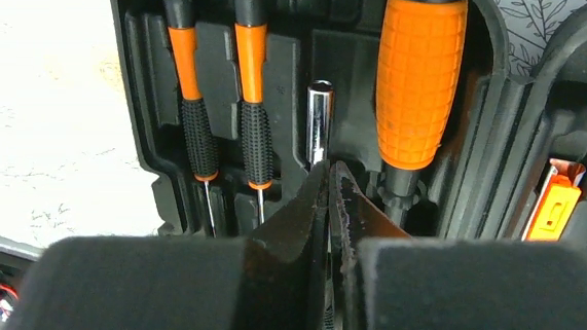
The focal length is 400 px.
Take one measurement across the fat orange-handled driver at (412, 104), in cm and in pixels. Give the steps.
Physical span ≈ 2.5 cm
Edge pixels: (376, 100), (449, 110)
Span in the image = sqrt((449 - 376)^2 + (110 - 100)^2) = 74 px
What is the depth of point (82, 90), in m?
0.228
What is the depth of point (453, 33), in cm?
11.9
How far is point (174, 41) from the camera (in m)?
0.156
